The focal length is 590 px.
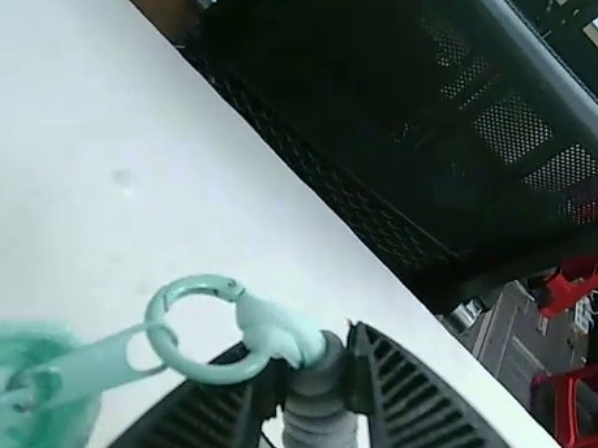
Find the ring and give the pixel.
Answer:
[192, 326]

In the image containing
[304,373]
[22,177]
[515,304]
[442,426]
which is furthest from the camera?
[515,304]

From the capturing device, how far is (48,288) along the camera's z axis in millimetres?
325

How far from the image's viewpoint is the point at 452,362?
0.471 metres

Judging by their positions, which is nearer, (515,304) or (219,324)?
(219,324)

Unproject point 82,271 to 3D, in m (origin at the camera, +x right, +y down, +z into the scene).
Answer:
(-0.120, 0.027, 0.339)

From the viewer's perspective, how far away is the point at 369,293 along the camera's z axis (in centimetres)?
45.8

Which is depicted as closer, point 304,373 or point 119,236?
point 304,373

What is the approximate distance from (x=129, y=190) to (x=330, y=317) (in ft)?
0.532

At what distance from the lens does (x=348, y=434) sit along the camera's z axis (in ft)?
0.448

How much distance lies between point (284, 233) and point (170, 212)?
0.089 metres

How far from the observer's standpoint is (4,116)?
36.4 cm

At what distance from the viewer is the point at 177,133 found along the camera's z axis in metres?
0.433

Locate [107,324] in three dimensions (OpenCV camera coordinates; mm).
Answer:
(-105, 56, 332)

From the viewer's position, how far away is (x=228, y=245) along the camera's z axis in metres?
0.407

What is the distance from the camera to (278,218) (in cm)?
44.5

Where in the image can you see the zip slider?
[0, 392]

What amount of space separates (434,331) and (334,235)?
0.117 meters

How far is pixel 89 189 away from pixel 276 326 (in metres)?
0.274
